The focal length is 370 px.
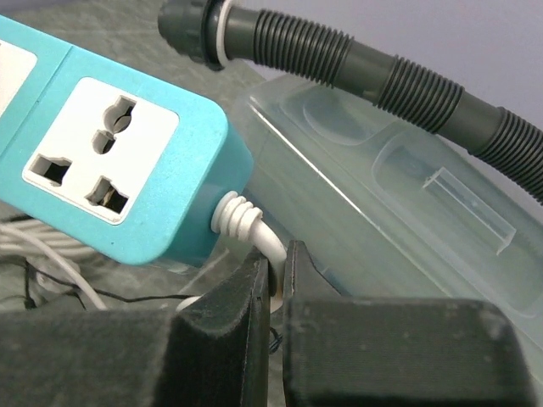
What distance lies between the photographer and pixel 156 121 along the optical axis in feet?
0.35

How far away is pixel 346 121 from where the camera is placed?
1.017 feet

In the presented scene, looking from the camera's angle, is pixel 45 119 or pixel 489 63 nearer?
pixel 45 119

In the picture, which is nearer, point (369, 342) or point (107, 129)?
point (369, 342)

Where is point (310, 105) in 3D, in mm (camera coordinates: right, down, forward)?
(33, -83, 309)

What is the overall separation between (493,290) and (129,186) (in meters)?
0.27

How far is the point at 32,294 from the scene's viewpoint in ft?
1.23

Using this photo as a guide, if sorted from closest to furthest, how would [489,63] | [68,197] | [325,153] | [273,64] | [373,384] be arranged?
[373,384] < [68,197] < [325,153] < [273,64] < [489,63]

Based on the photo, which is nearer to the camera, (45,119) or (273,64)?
(45,119)

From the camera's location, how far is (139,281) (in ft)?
1.34

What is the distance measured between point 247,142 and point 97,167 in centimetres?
23.4

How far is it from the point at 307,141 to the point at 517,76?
303 mm

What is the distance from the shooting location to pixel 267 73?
2.183ft

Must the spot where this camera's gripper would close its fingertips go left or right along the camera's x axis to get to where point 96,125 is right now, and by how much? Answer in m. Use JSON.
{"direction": "left", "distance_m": 0.054}

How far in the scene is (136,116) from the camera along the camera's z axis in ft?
0.35

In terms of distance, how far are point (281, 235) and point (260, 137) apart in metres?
0.10

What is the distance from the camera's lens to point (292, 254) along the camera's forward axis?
0.12 metres

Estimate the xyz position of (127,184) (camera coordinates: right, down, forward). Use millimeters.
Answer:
(-39, -5, 103)

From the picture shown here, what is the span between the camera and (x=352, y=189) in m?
0.28

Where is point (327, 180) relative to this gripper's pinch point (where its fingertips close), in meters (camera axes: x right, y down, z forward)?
(0.039, -0.036, 0.135)

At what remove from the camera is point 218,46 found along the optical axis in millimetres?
310

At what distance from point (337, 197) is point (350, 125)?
6.8 centimetres

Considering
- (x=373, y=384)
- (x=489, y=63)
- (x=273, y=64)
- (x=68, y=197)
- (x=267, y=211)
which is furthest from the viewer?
(x=489, y=63)

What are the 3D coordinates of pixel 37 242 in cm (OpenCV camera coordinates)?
(-22.3, 3.8, 36.7)

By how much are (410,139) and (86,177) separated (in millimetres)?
280

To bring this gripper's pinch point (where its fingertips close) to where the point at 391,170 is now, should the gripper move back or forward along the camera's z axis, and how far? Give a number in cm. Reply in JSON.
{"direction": "forward", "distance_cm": 14.9}

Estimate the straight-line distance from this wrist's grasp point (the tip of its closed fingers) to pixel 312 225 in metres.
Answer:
0.17
